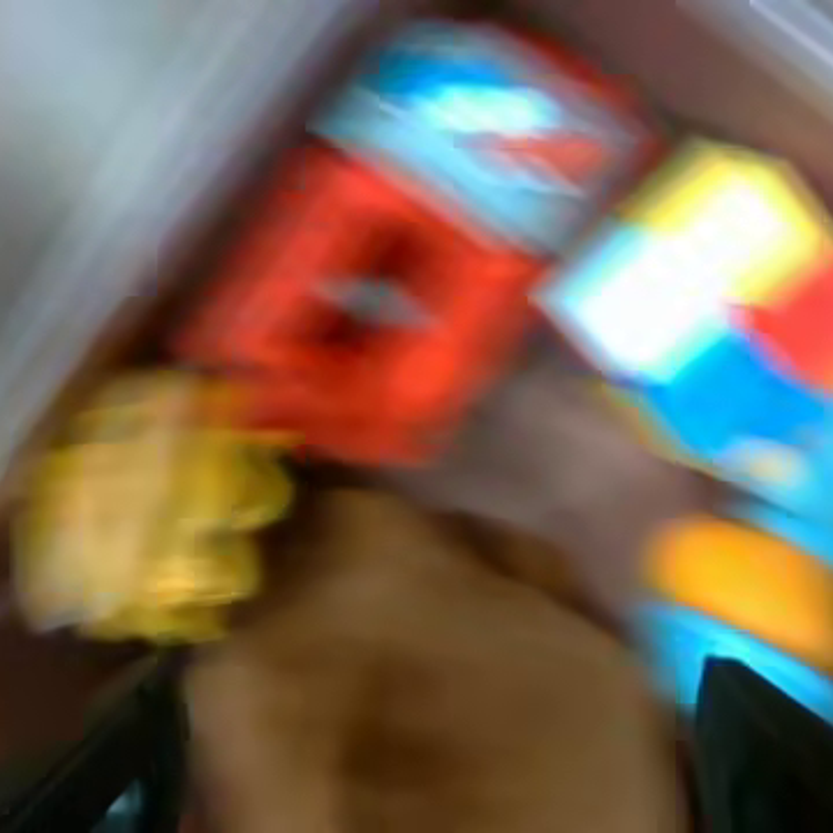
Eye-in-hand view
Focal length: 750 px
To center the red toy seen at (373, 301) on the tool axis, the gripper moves 1.5 centimeters left and 2.9 centimeters up.
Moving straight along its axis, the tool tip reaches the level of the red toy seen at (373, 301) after 7.5 centimeters.
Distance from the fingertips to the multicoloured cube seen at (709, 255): 10.4 centimeters.
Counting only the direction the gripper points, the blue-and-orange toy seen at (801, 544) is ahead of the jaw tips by 6.9 centimeters.
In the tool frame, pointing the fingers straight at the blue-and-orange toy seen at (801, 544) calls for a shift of 7.9 centimeters right and 2.5 centimeters down.
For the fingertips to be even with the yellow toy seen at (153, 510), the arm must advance 5.2 centimeters.
